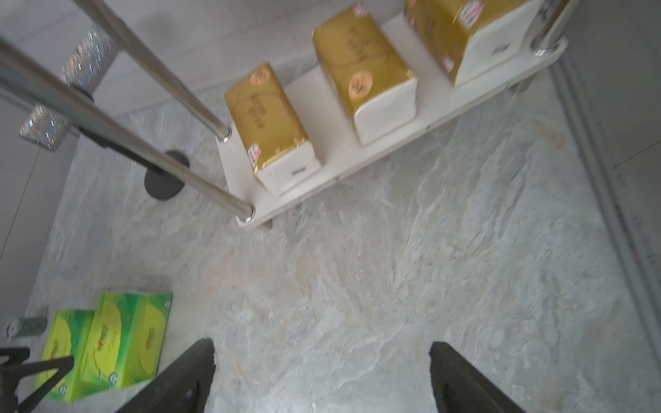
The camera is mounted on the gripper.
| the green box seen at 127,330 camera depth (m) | 0.386 |
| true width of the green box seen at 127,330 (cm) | 12.2 |
